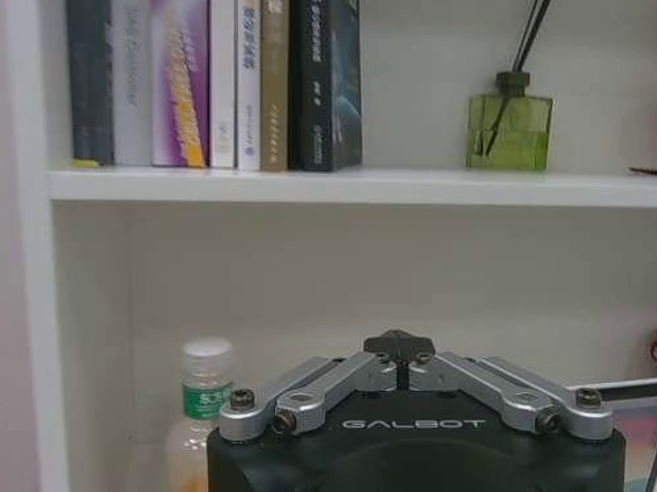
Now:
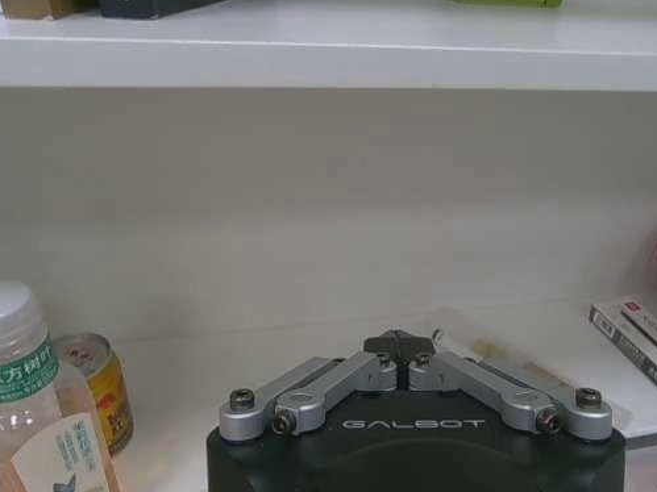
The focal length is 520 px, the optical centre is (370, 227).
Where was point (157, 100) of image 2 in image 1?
[274, 236]
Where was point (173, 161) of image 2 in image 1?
[279, 280]
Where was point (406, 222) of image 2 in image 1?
[446, 330]
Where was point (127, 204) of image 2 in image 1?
[242, 313]
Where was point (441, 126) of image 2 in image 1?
[470, 255]
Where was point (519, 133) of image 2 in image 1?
[526, 259]
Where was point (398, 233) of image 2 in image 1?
[441, 339]
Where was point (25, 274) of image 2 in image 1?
[157, 371]
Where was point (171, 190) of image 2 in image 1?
[275, 302]
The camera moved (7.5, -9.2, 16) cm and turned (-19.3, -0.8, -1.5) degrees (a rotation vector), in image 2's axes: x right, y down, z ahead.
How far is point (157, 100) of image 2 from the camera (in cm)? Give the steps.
In image 1: (274, 236)
Lens distortion: small
Without the rotation = (274, 236) rotated by (19.3, 0.8, 1.5) degrees = (279, 53)
Disparity in x = 279 - 157 = 122 px
Pixels from centre = 279 - 370 = -91 px
Depth = (focal length * move right - pixels from centre * move ahead) / disparity = (520 * 7.5 - (-91) * 16) / 122 = (3900 - (-1456)) / 122 = 5356 / 122 = 43.9 cm
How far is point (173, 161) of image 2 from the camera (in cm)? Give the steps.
In image 1: (279, 280)
Lens distortion: small
Without the rotation = (279, 280) rotated by (19.3, 0.8, 1.5) degrees = (285, 100)
Disparity in x = 285 - 173 = 112 px
Pixels from centre = 285 - 370 = -85 px
Depth = (focal length * move right - pixels from centre * move ahead) / disparity = (520 * 7.5 - (-85) * 16) / 112 = (3900 - (-1360)) / 112 = 5260 / 112 = 47.0 cm
